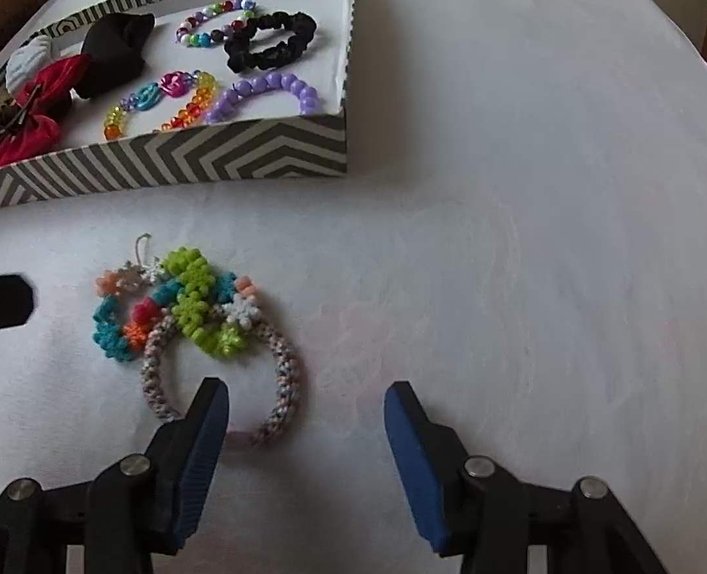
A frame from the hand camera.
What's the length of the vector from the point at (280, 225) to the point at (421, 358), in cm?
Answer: around 8 centimeters
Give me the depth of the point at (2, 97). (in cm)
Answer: around 21 centimeters
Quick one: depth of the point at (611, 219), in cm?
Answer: around 16 centimeters
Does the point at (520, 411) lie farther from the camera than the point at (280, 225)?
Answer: no
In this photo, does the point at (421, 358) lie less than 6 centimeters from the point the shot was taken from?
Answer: no
